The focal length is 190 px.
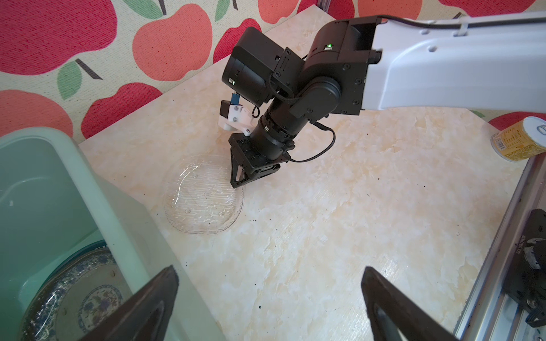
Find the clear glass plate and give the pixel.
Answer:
(204,204)

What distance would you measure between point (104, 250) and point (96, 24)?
1.124 ft

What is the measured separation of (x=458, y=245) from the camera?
36.4 cm

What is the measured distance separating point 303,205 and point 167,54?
1.407ft

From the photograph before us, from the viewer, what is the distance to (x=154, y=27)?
37.8cm

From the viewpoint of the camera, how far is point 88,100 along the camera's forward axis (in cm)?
37.4

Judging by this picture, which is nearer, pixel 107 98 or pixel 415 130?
pixel 107 98

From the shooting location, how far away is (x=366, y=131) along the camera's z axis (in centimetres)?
45.3

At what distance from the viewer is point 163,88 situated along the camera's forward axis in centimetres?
47.0

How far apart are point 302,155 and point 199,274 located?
289mm

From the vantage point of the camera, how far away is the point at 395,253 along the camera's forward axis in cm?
35.1

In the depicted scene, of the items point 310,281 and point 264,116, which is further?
point 310,281

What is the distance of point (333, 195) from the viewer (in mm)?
387

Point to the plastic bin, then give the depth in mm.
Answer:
(97, 189), 175 mm

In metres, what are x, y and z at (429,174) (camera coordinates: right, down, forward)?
(0.354, 0.016, 0.419)

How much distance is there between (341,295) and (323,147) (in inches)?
10.48

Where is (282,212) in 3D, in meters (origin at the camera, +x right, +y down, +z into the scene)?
(0.026, 0.083, 0.368)

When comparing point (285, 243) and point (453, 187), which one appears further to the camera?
point (453, 187)

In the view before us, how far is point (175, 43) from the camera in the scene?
1.392ft
